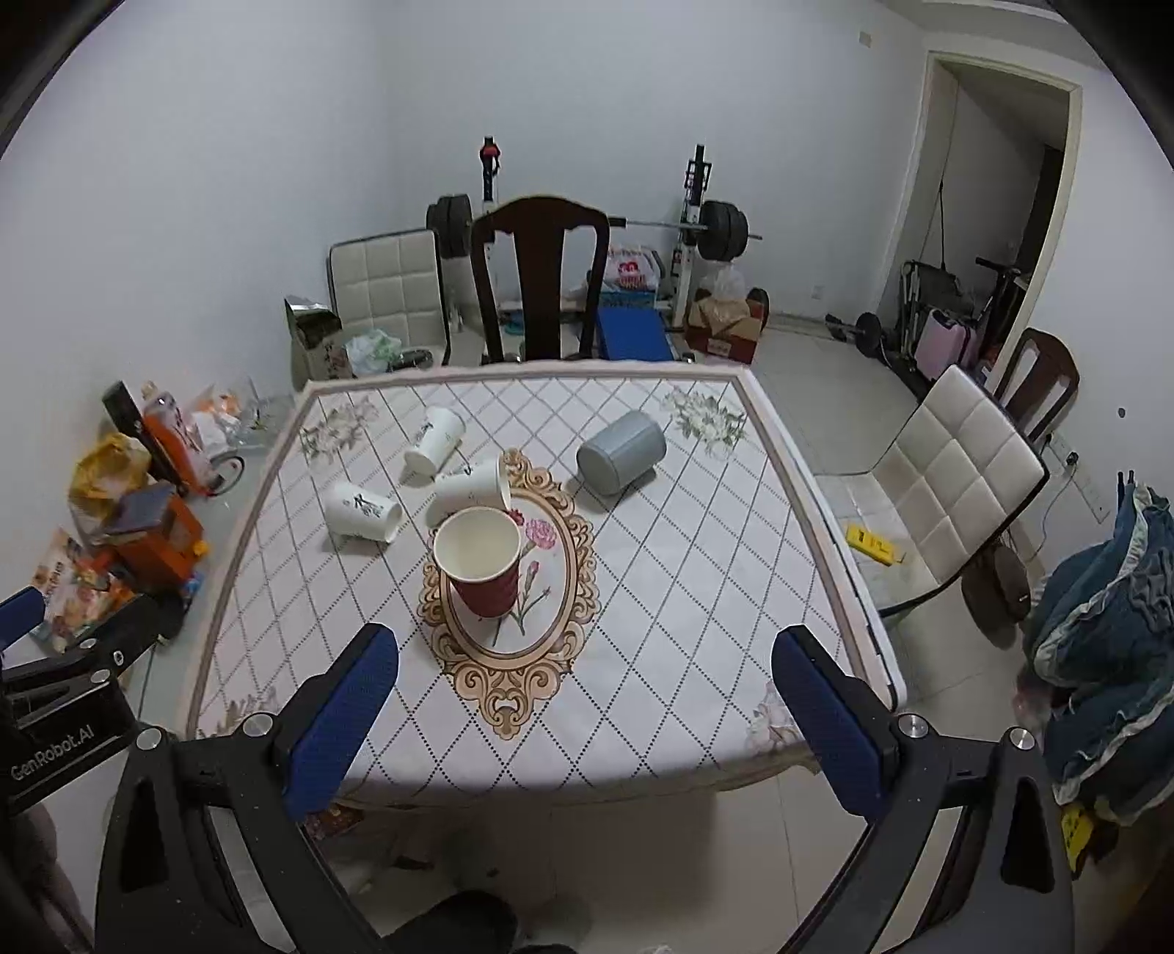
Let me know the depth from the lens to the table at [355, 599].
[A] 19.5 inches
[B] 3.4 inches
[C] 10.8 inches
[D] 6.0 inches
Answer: [A]
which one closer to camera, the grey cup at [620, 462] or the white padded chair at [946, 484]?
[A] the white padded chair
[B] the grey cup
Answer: [B]
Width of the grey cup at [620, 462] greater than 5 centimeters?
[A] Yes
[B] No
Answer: [A]
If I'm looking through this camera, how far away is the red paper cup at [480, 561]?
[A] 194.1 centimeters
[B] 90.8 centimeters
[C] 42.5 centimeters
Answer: [C]
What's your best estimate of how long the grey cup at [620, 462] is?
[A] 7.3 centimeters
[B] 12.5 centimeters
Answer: [B]
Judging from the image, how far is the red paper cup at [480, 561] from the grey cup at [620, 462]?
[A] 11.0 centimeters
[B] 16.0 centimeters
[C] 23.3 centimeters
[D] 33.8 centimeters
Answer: [C]
